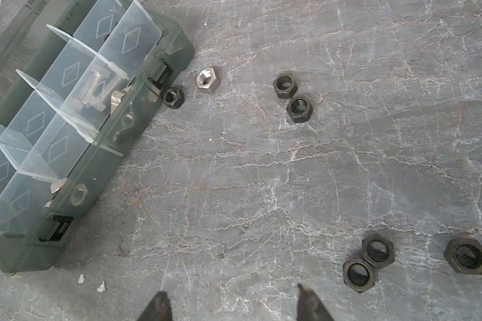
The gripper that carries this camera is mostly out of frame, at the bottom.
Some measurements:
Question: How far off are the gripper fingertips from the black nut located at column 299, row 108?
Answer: About 20.4 cm.

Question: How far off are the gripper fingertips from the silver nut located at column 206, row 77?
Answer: About 25.9 cm.

